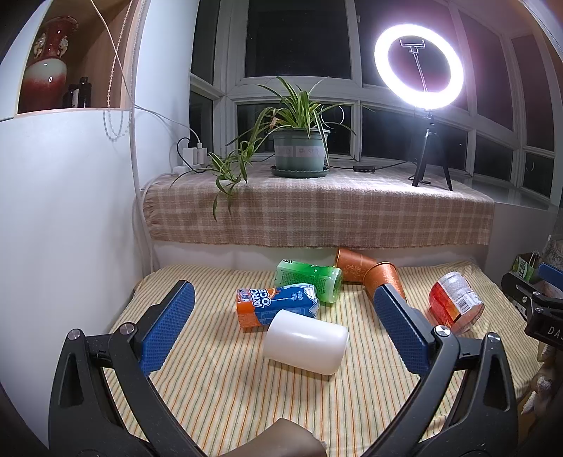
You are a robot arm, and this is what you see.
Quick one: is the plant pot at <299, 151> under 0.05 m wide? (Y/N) N
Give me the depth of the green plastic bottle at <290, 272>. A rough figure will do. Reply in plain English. Roughly 0.39 m from the viewpoint.
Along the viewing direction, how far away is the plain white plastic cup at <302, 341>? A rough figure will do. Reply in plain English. The camera is 0.23 m from the plain white plastic cup at <302, 341>.
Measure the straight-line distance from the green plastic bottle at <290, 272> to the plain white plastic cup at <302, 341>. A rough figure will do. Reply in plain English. My estimate is 0.17 m.
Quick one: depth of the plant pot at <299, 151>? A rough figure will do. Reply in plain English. Roughly 0.48 m.
